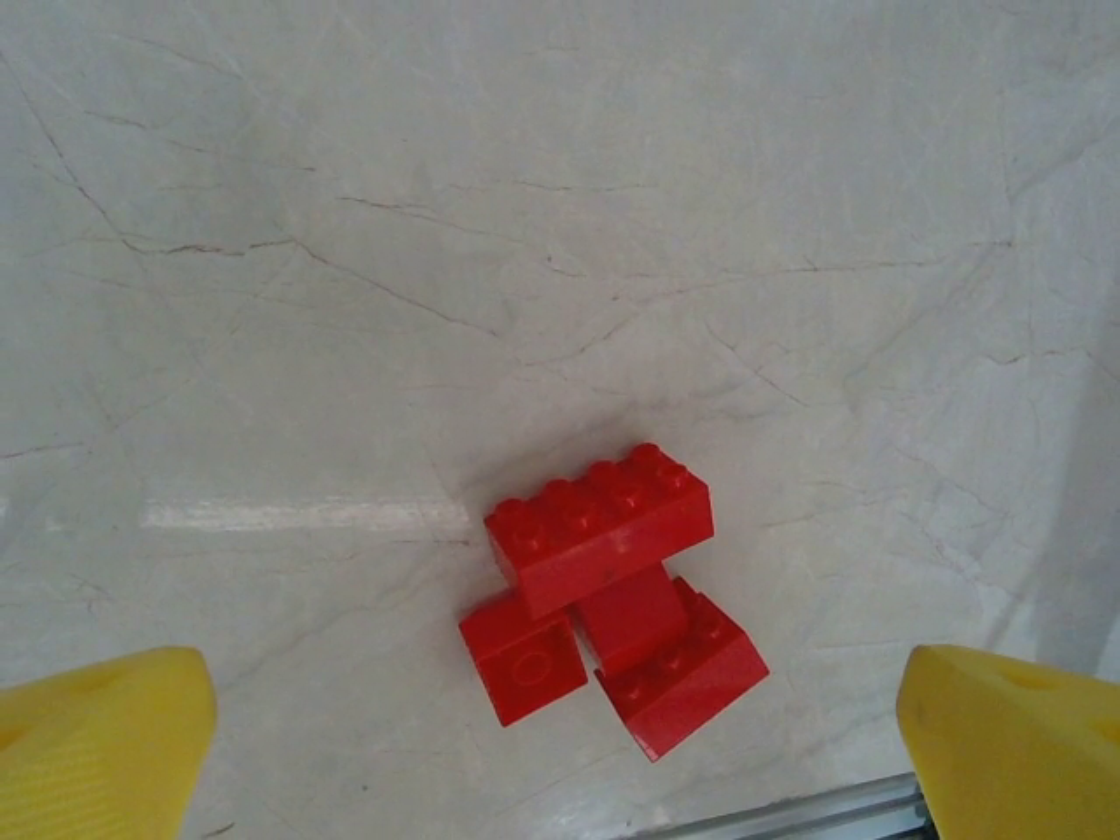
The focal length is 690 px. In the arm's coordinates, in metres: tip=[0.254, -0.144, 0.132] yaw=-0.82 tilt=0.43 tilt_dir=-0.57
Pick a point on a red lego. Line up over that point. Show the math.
Red lego: at (601, 525)
Spot straight below the gripper: (381, 419)
Gap right in the image ≈ 0.053 m
Gap up in the image ≈ -0.032 m
Image right, in the arm's axes = (cos(yaw), sin(yaw)) = (cos(-0.82), sin(-0.82)) = (0.682, -0.731)
Image up, in the arm's axes = (-sin(yaw), cos(yaw)) = (0.731, 0.682)
Move = gap right * image right + gap up * image up = 0.053 * (0.682, -0.731) + (-0.032) * (0.731, 0.682) = (0.013, -0.061) m
Goal = tip + move = (0.254, -0.144) + (0.013, -0.061) = (0.267, -0.205) m
Length of the move = sqrt(0.013^2 + (-0.061)^2) = 0.062 m
Lined up before the move (within 0.02 m)? 0.062 >= 0.02, so no
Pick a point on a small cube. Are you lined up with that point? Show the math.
Small cube: at (632, 616)
Spot straight below the gripper: (381, 419)
Gap right in the image ≈ 0.068 m
Gap up in the image ≈ -0.070 m
Image right, in the arm's axes = (cos(yaw), sin(yaw)) = (cos(-0.82), sin(-0.82)) = (0.682, -0.731)
Image up, in the arm's axes = (-sin(yaw), cos(yaw)) = (0.731, 0.682)
Move = gap right * image right + gap up * image up = 0.068 * (0.682, -0.731) + (-0.070) * (0.731, 0.682) = (-0.005, -0.097) m
Goal = tip + move = (0.254, -0.144) + (-0.005, -0.097) = (0.249, -0.241) m
Length of the move = sqrt((-0.005)^2 + (-0.097)^2) = 0.097 m
Lined up (within 0.02 m)? 0.097 >= 0.02, so no
